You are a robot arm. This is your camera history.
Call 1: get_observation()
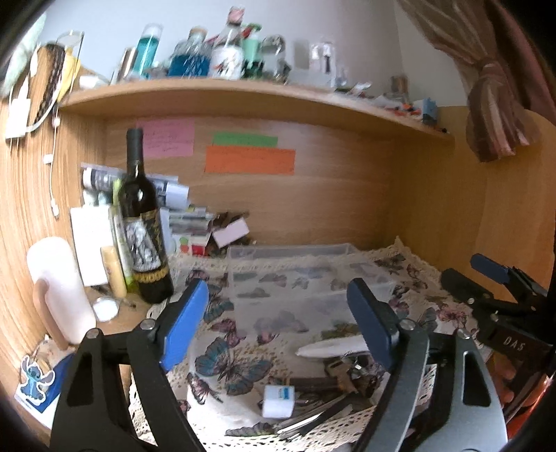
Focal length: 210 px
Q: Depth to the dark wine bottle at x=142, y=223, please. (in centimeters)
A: The dark wine bottle at x=142, y=223 appears at a camera distance of 26.6 cm.
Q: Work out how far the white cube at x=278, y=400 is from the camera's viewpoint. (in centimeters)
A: The white cube at x=278, y=400 appears at a camera distance of 15.0 cm.
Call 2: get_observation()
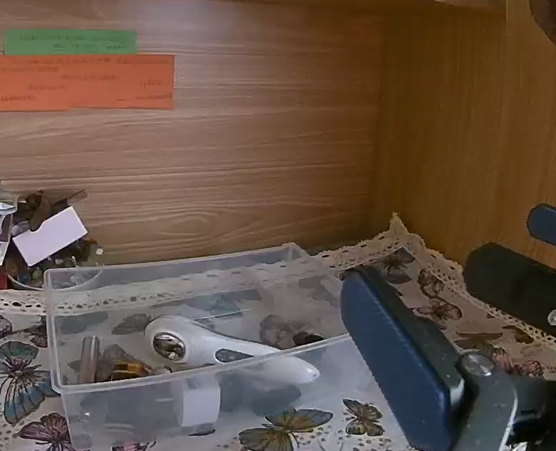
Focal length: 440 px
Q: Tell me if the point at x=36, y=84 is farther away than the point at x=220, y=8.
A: Nope.
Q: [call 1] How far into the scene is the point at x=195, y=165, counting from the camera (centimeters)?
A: Along the camera's viewing axis, the point at x=195, y=165 is 43.6 cm out.
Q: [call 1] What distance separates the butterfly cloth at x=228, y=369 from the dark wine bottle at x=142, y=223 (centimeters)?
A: As the crow flies, the butterfly cloth at x=228, y=369 to the dark wine bottle at x=142, y=223 is 23.1 cm.
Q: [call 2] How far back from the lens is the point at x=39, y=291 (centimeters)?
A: In camera coordinates, the point at x=39, y=291 has a depth of 37.1 cm.
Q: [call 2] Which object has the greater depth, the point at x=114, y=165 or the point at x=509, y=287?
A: Looking at the point at x=114, y=165 and the point at x=509, y=287, the one further back is the point at x=114, y=165.
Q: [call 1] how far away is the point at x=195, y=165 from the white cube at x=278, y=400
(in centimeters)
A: The distance separating the white cube at x=278, y=400 and the point at x=195, y=165 is roughly 45.0 cm.
